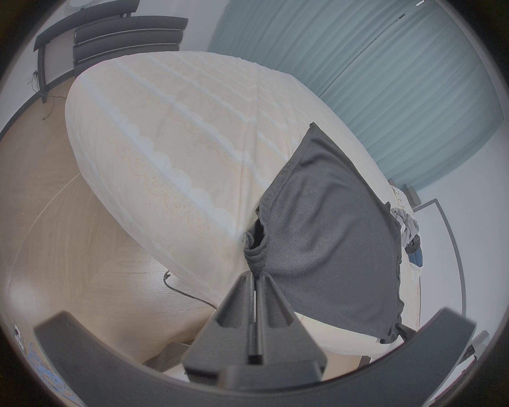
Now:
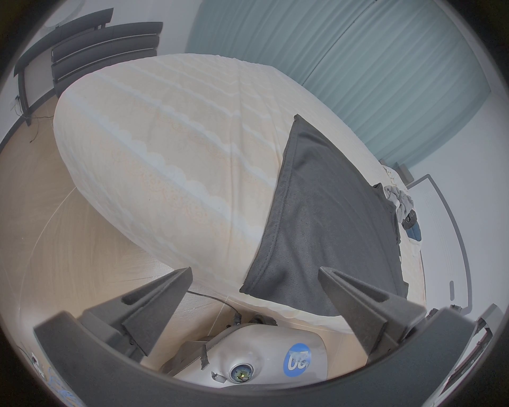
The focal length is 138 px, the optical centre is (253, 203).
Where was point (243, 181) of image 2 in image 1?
[252, 194]
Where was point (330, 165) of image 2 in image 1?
[341, 183]
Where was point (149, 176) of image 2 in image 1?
[152, 177]
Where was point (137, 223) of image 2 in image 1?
[135, 225]
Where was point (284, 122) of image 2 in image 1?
[299, 133]
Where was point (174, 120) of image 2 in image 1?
[187, 119]
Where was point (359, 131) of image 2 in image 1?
[371, 149]
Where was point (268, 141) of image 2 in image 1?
[282, 153]
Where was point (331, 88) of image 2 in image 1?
[347, 103]
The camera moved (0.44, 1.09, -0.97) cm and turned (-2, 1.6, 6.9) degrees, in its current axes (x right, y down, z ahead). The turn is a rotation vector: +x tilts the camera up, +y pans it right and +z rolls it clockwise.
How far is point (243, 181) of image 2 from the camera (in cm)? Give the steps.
Match in image 1: (252, 194)
Lens distortion: small
Corrected for the turn = (252, 194) rotated by (2, -1.6, -6.9) degrees = (247, 190)
Disparity in y = 190 - 181 = 9 px, too small to triangulate
Depth ≈ 16.0 cm
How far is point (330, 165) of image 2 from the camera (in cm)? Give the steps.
Match in image 1: (341, 183)
Lens distortion: too large to triangulate
Depth ≈ 28.3 cm
